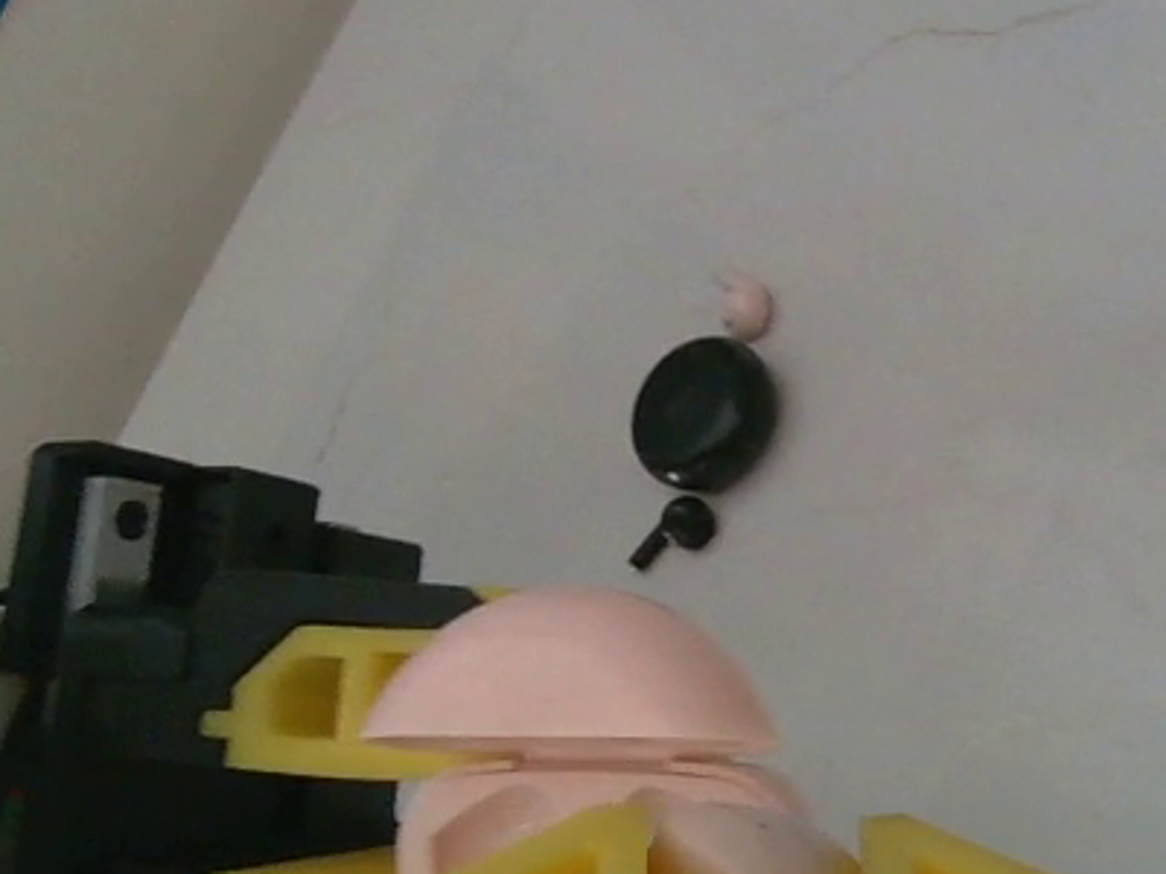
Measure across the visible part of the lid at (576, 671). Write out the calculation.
Real size ≈ 3.8 cm
Edge pixels: (402, 667), (746, 676)
Size in the image = sqrt((746 - 402)^2 + (676 - 667)^2) = 344 px
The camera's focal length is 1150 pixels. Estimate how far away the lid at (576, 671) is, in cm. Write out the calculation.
Depth = focal length * real size / size in the image = 1150 * 3.8 / 344 = 12.7 cm
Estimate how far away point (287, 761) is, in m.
0.147
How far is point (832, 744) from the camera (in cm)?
29.9
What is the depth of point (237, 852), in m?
0.171
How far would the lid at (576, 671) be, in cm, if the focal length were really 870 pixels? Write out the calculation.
Depth = focal length * real size / size in the image = 870 * 3.8 / 344 = 9.6 cm
